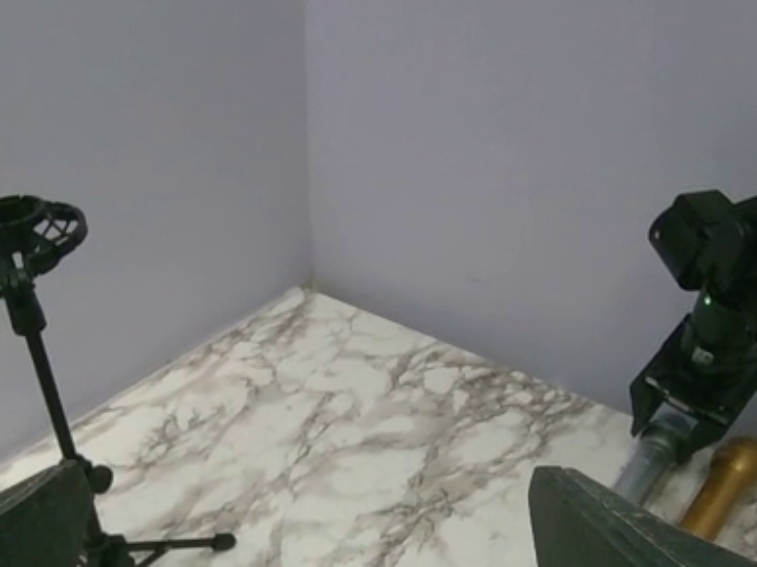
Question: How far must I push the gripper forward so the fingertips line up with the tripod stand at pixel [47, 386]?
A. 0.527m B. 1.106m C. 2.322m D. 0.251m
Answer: D.

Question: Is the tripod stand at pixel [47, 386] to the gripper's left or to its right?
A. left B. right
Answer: A.

